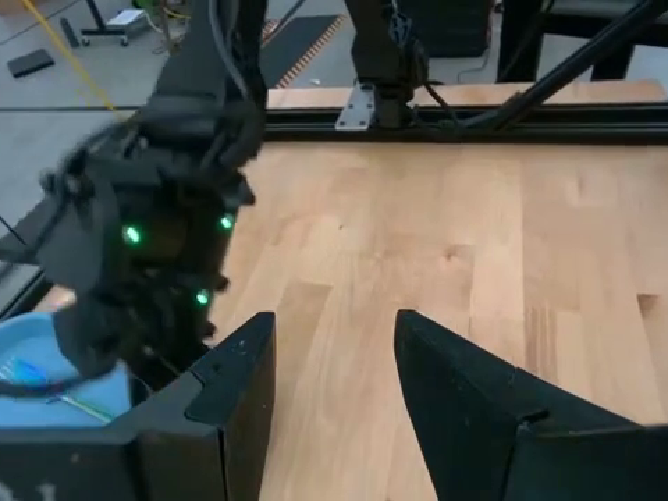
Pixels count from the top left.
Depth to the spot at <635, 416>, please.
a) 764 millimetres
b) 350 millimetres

b

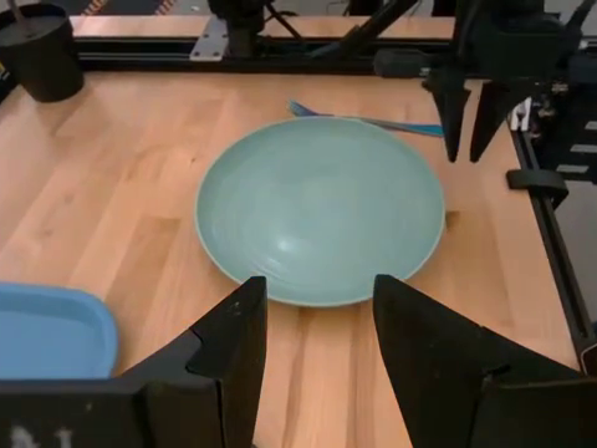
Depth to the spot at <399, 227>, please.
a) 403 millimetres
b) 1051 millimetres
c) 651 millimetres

a

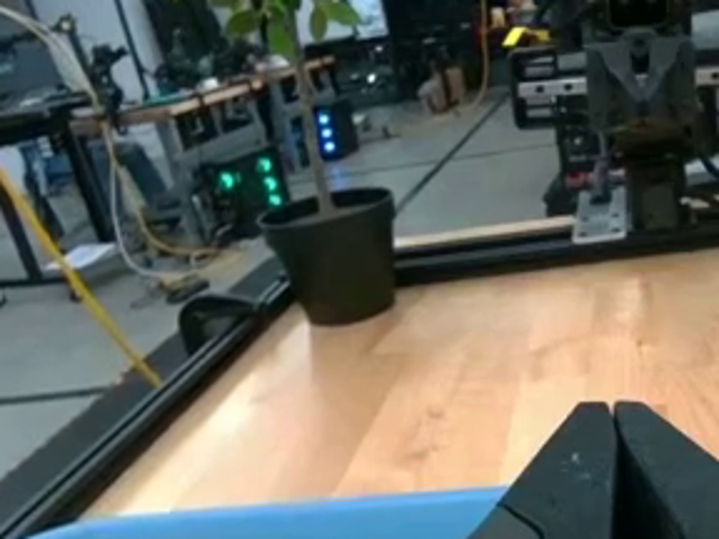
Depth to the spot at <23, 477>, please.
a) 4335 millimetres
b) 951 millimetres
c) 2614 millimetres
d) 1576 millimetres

c

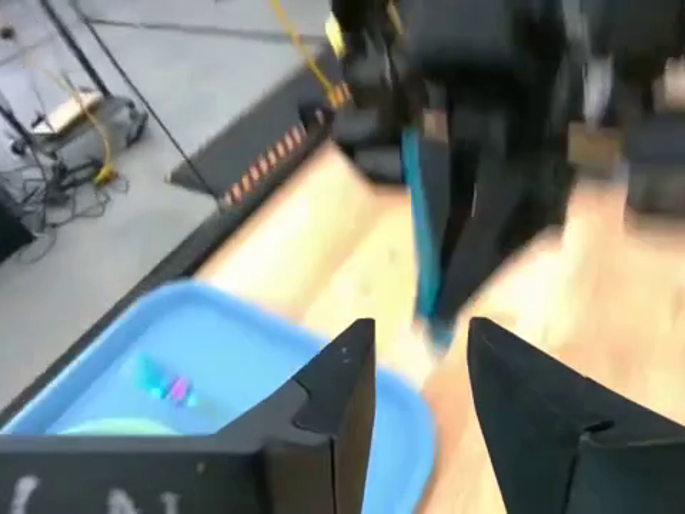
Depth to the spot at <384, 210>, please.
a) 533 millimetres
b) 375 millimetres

a

